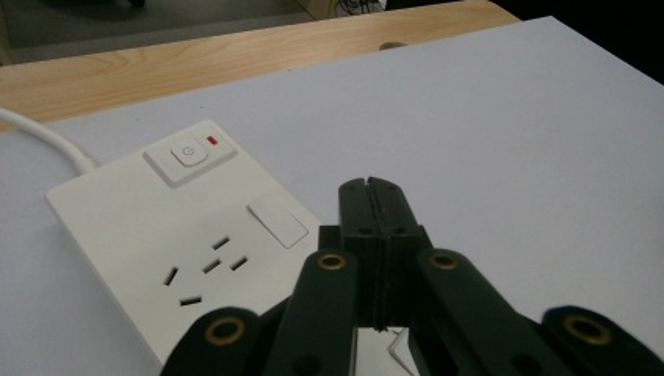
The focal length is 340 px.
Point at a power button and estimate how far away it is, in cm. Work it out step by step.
Pixel: (190, 152)
Endpoints: (179, 160), (198, 141)
Size in pixels = √((198 − 179)² + (160 − 141)²) = 27 px
True size ≈ 1.4 cm
Distance from the camera = focal length × true size ÷ size in pixels = 340 × 1.4 ÷ 27 = 17.6 cm
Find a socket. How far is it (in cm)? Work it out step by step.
Pixel: (191, 231)
Endpoints: (107, 286), (267, 173)
Size in pixels = √((267 − 107)² + (286 − 173)²) = 196 px
True size ≈ 8.3 cm
Distance from the camera = focal length × true size ÷ size in pixels = 340 × 8.3 ÷ 196 = 14.4 cm
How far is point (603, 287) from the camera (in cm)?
20.1
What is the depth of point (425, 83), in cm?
29.9
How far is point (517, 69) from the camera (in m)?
0.348
